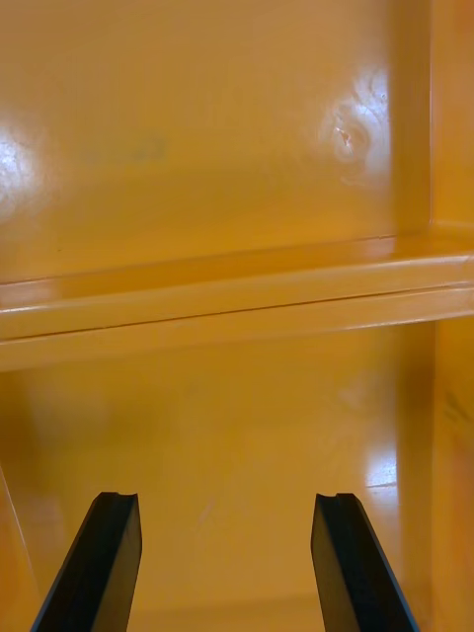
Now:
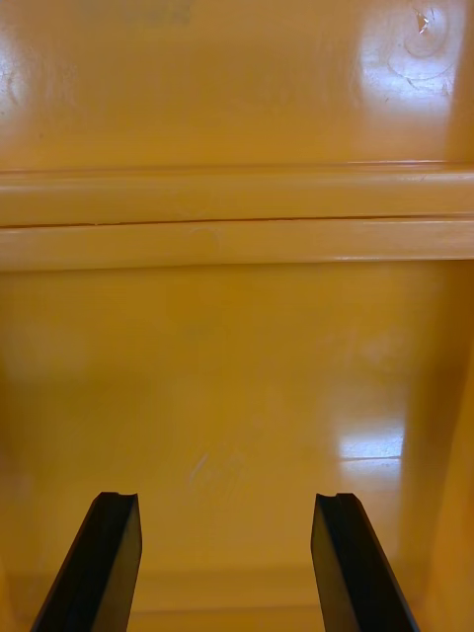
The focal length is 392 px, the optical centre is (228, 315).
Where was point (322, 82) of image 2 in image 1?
[275, 190]
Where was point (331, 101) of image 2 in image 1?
[284, 203]
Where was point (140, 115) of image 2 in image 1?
[136, 230]
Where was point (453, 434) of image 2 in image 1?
[432, 460]
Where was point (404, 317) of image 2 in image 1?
[371, 364]
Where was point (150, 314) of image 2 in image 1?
[157, 382]
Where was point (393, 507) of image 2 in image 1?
[389, 531]
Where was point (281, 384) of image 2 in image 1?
[274, 430]
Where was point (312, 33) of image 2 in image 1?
[262, 156]
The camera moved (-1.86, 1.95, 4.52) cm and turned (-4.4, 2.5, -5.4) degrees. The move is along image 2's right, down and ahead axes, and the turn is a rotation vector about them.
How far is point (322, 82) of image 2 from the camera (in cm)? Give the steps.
Same point in image 1: (275, 190)
Lens distortion: small
Without the rotation = (275, 190) rotated by (4.4, -2.5, 5.4) degrees = (272, 161)
Disparity in y = 161 - 82 = 79 px
Pixels from centre = 161 - 315 = -154 px
Depth = (focal length * move down - pixels from centre * move ahead) / disparity = (392 * 1.95 - (-154) * 4.52) / 79 = (764.4 - (-696.08)) / 79 = 1460.48 / 79 = 18.5 cm
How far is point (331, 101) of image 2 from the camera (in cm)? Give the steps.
Same point in image 1: (284, 203)
Lens distortion: small
Without the rotation = (284, 203) rotated by (4.4, -2.5, 5.4) degrees = (280, 176)
Disparity in y = 176 - 101 = 75 px
Pixels from centre = 176 - 315 = -139 px
Depth = (focal length * move down - pixels from centre * move ahead) / disparity = (392 * 1.95 - (-139) * 4.52) / 75 = (764.4 - (-628.28)) / 75 = 1392.68 / 75 = 18.6 cm
